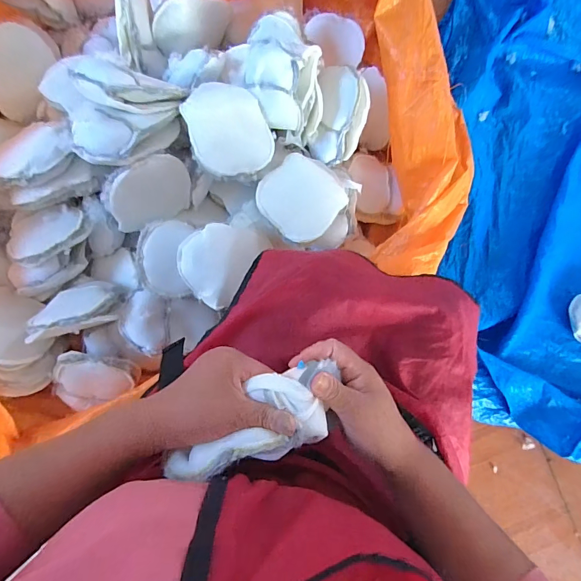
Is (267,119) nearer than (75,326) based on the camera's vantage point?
No

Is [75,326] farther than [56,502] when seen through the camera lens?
Yes

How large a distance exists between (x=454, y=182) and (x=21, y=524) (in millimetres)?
765

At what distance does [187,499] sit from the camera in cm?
24.3

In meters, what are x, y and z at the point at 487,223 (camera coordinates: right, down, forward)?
(0.459, -0.156, 0.869)

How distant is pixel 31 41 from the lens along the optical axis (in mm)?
693

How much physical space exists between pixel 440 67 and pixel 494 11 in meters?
0.485

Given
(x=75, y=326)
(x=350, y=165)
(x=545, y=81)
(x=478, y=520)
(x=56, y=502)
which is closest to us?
(x=56, y=502)

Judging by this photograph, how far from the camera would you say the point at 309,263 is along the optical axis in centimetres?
47.1

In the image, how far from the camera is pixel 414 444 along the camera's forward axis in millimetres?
332

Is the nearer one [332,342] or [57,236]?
[332,342]

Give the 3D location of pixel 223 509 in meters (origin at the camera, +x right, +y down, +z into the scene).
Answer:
(-0.042, 0.137, 0.233)

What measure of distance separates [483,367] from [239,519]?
2.151 ft

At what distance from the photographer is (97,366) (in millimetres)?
650

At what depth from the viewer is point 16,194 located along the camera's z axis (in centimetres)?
64.1

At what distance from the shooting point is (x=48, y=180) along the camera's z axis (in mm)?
625

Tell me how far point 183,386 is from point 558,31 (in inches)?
47.33

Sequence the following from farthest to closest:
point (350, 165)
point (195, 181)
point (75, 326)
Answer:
point (350, 165) > point (195, 181) > point (75, 326)

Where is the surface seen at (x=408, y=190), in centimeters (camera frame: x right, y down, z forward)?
(23.7, -20.1, 75.1)

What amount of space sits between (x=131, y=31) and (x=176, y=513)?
78.2cm

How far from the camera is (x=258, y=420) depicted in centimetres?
31.0

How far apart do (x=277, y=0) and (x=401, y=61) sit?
35.7 cm

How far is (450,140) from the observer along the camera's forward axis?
659mm
